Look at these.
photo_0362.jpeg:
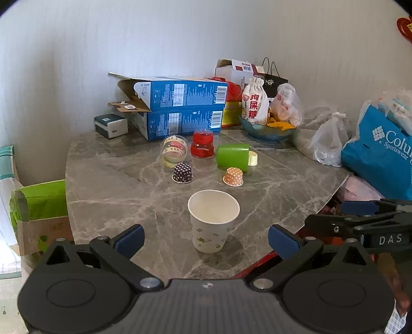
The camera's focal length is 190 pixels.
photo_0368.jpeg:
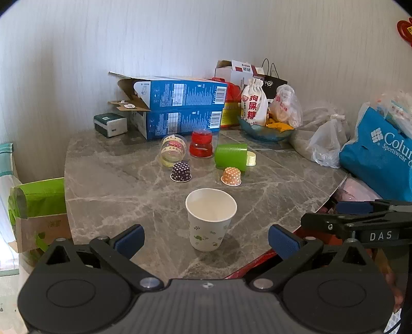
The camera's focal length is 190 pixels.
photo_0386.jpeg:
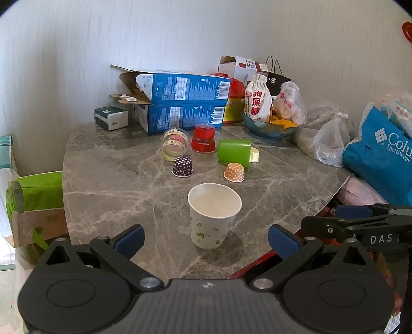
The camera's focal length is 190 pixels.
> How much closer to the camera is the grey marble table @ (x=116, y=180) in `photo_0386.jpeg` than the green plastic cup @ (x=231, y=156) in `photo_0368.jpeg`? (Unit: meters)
0.091 metres
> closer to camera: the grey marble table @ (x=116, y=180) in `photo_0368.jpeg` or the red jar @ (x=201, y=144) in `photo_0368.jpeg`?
The grey marble table
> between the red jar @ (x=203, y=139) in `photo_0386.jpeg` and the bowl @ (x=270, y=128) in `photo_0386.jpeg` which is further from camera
The bowl
